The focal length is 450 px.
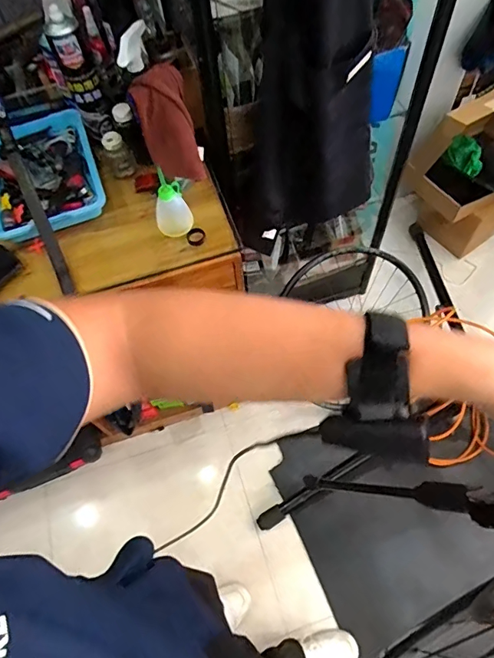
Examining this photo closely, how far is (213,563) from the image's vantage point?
4.352ft

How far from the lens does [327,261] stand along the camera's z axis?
4.982 feet

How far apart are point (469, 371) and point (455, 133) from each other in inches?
59.15

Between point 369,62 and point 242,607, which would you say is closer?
point 369,62

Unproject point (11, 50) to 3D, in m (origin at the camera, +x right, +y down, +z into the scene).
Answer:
(-0.637, -0.753, 1.203)

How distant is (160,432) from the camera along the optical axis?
5.009 ft

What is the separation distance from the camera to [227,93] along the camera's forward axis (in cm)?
93.9

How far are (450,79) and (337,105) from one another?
990 mm

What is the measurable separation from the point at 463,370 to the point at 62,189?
0.916 m

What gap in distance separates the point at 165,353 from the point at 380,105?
3.189ft

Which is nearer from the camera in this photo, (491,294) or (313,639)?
(313,639)

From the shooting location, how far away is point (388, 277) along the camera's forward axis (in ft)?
4.974

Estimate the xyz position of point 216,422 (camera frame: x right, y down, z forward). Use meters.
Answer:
(-0.106, 0.329, 1.560)

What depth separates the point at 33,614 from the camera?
0.202 m

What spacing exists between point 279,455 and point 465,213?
1130 mm

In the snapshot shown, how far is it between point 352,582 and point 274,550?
23.3cm

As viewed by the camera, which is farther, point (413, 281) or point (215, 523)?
point (413, 281)

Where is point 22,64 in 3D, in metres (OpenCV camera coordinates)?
(-0.607, -0.715, 1.205)

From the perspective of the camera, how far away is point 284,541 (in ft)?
4.358

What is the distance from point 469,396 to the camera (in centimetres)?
26.2

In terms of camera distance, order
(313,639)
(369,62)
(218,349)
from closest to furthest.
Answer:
(218,349), (369,62), (313,639)

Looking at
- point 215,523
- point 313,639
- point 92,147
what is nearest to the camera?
point 92,147

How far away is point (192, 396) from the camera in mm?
288
